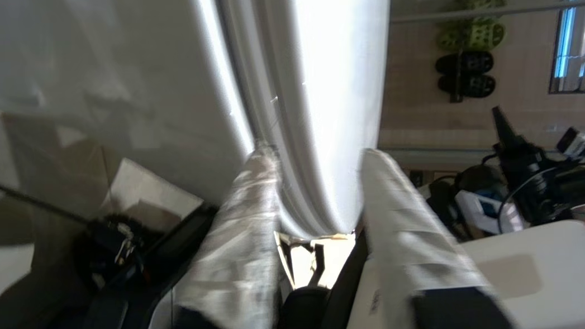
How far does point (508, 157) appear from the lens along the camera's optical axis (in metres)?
0.618

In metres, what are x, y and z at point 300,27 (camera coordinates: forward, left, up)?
(0.173, -0.004, 0.065)

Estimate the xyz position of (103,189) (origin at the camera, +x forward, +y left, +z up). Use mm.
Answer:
(583, 309, -41)

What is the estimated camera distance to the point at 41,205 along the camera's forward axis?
488 millimetres

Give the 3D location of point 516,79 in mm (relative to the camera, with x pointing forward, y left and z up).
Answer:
(1443, -881, 336)

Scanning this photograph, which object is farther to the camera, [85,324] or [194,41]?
[85,324]

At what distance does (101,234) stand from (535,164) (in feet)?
2.197

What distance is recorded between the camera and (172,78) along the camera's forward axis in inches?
8.18

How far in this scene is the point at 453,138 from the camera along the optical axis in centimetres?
137.8

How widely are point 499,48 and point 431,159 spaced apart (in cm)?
53.0

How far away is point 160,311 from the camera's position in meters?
0.373

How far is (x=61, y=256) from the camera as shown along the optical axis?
51.9 cm

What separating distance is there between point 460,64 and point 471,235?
3.499 ft

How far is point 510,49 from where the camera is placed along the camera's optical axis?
1.430m

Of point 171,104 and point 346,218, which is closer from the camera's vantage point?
point 171,104

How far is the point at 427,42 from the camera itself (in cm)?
152.9

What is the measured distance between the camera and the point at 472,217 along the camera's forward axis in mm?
643

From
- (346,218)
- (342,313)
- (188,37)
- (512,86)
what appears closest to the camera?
(188,37)

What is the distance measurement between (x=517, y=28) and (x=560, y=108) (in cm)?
34.7

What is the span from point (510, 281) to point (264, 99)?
31.5 cm

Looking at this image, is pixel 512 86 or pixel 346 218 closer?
pixel 346 218

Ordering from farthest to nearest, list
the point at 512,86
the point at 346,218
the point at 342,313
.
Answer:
1. the point at 512,86
2. the point at 342,313
3. the point at 346,218

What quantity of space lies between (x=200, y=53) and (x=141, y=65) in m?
0.053
